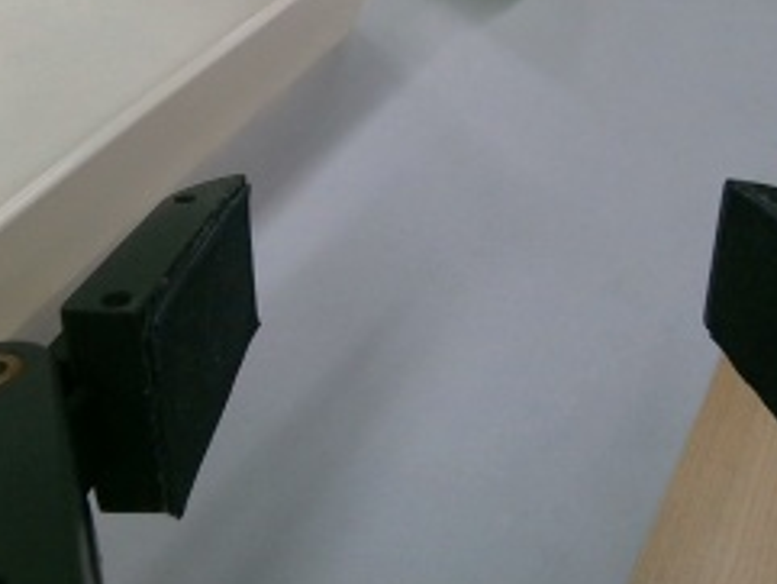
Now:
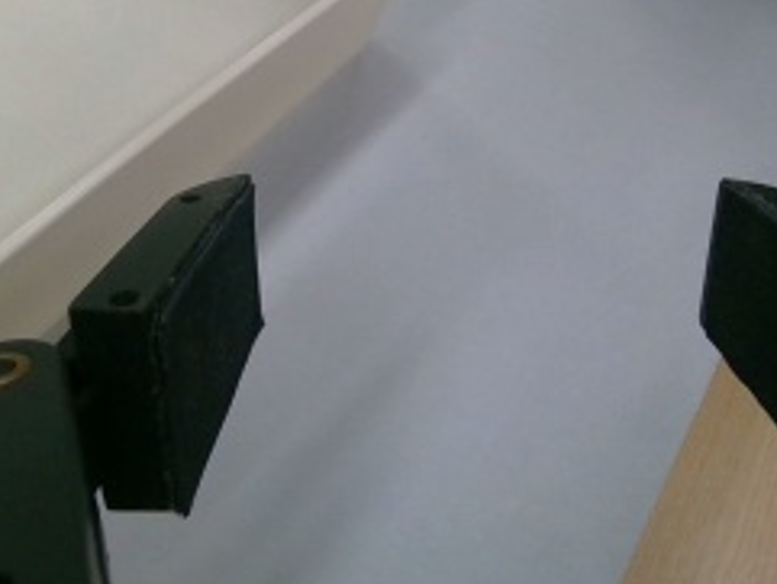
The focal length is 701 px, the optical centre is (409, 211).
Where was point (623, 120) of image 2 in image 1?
[616, 113]
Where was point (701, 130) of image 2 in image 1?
[695, 123]
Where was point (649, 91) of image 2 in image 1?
[642, 82]
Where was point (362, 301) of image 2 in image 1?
[345, 306]
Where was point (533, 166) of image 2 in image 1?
[523, 160]
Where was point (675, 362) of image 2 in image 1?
[672, 367]
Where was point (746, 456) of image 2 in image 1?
[744, 462]
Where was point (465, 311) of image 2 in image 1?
[454, 315]
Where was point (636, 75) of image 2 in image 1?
[628, 66]
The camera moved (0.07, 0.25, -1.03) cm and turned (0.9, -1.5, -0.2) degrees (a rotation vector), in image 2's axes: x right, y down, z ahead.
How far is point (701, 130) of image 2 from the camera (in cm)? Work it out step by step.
In image 1: (695, 123)
Lens distortion: small
Without the rotation = (695, 123) rotated by (-0.9, 1.5, 0.2) degrees = (716, 134)
Shift in x = 716 - 701 = 15 px
Pixels from centre = 716 - 409 = 307 px
Depth = (focal length * move right - pixels from centre * move ahead) / shift = (701 * 0.07 - 307 * (-1.03)) / 15 = (49.07 - (-316.21)) / 15 = 365.28 / 15 = 24.4 cm
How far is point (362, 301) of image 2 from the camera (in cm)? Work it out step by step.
In image 1: (345, 306)
Lens distortion: small
Without the rotation = (345, 306) rotated by (-0.9, 1.5, 0.2) degrees = (363, 317)
Shift in y = 317 - 301 = 16 px
Pixels from centre = 317 - 211 = 106 px
Depth = (focal length * move down - pixels from centre * move ahead) / shift = (701 * 0.25 - 106 * (-1.03)) / 16 = (175.25 - (-109.18)) / 16 = 284.43 / 16 = 17.8 cm
